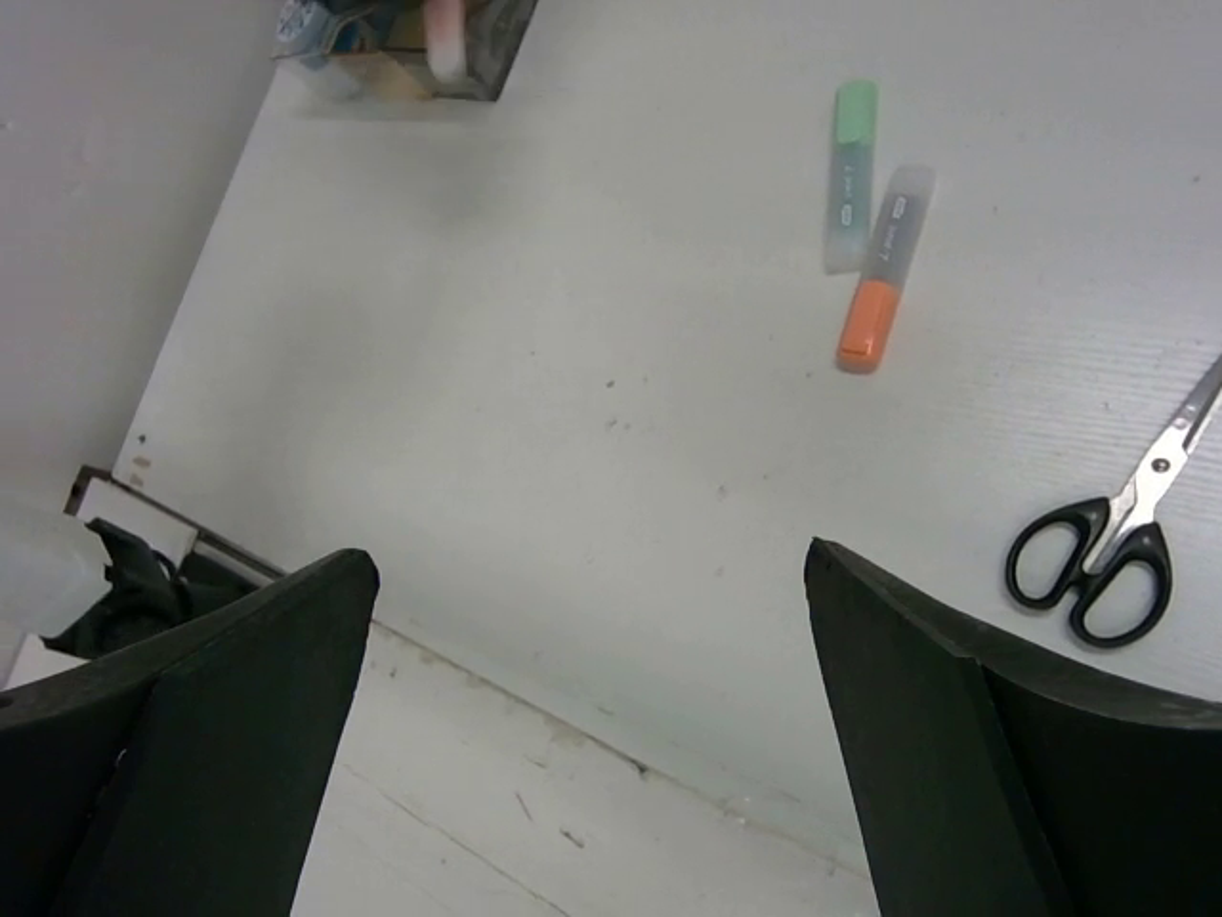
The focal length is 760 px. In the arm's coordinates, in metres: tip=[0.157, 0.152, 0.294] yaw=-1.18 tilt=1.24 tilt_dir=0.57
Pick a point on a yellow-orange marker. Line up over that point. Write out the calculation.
Yellow-orange marker: pixel (909, 191)
Where the gripper would land: (861, 651)
Gap right in the image ≈ 0.058 m
Gap up in the image ≈ 0.249 m
Image right, in the arm's axes = (cos(yaw), sin(yaw)) = (cos(-1.18), sin(-1.18)) = (0.381, -0.925)
Image up, in the arm's axes = (-sin(yaw), cos(yaw)) = (0.925, 0.381)
Move = gap right * image right + gap up * image up = 0.058 * (0.381, -0.925) + 0.249 * (0.925, 0.381) = (0.252, 0.041) m
Target = tip + move = (0.157, 0.152) + (0.252, 0.041) = (0.409, 0.193) m
Distance to move = sqrt(0.252^2 + 0.041^2) = 0.255 m
Lined up to begin with (within 0.02 m)? 0.255 >= 0.02, so no
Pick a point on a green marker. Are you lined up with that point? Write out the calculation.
Green marker: pixel (846, 237)
Where the gripper would land: (861, 651)
Gap right in the image ≈ 0.021 m
Gap up in the image ≈ 0.229 m
Image right, in the arm's axes = (cos(yaw), sin(yaw)) = (cos(-1.18), sin(-1.18)) = (0.381, -0.925)
Image up, in the arm's axes = (-sin(yaw), cos(yaw)) = (0.925, 0.381)
Move = gap right * image right + gap up * image up = 0.021 * (0.381, -0.925) + 0.229 * (0.925, 0.381) = (0.220, 0.068) m
Target = tip + move = (0.157, 0.152) + (0.220, 0.068) = (0.377, 0.220) m
Distance to move = sqrt(0.220^2 + 0.068^2) = 0.230 m
Lined up (within 0.02 m)? 0.230 >= 0.02, so no
